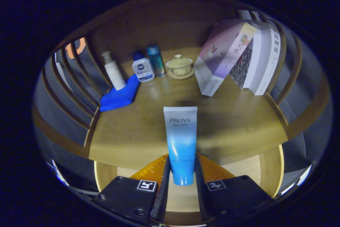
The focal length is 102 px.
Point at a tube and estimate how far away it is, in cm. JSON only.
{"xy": [180, 141], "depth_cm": 11.5}
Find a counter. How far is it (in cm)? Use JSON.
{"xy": [237, 126], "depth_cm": 19.0}
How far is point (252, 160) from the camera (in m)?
0.14
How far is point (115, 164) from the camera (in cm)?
16.1
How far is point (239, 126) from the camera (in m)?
0.19
